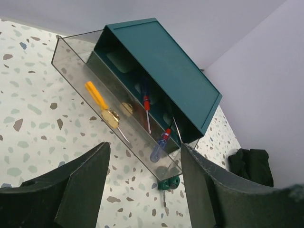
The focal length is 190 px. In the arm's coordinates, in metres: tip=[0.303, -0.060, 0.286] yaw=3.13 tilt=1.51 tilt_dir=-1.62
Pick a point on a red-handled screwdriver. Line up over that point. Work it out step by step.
Red-handled screwdriver: pixel (146, 103)
Where the gripper would land: (62, 207)
Error right in the image ≈ 0.107 m
Error up in the image ≈ 0.222 m
Image right, in the arm's axes = (cos(yaw), sin(yaw)) = (cos(3.13), sin(3.13)) = (-1.000, 0.012)
Image up, in the arm's axes = (-sin(yaw), cos(yaw)) = (-0.012, -1.000)
Move = error right × image right + error up × image up = 0.107 × (-1.000, 0.012) + 0.222 × (-0.012, -1.000) = (-0.110, -0.221) m
Goal = tip + move = (0.303, -0.060) + (-0.110, -0.221) = (0.193, -0.281) m
Length of the move = √((-0.110)² + (-0.221)²) = 0.247 m
Lined up already (within 0.02 m)? 0.247 ≥ 0.02, so no
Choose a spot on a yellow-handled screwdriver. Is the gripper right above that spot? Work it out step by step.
Yellow-handled screwdriver: pixel (96, 95)
Where the gripper would land: (62, 207)
Error right in the image ≈ -0.014 m (measured parallel to the ground, though from here the point appears right of the landing spot)
Error up in the image ≈ 0.172 m
Image right, in the arm's axes = (cos(yaw), sin(yaw)) = (cos(3.13), sin(3.13)) = (-1.000, 0.012)
Image up, in the arm's axes = (-sin(yaw), cos(yaw)) = (-0.012, -1.000)
Move = error right × image right + error up × image up = -0.014 × (-1.000, 0.012) + 0.172 × (-0.012, -1.000) = (0.012, -0.172) m
Goal = tip + move = (0.303, -0.060) + (0.012, -0.172) = (0.315, -0.232) m
Length of the move = √(0.012² + (-0.172)²) = 0.172 m
Lined up (within 0.02 m)? 0.172 ≥ 0.02, so no
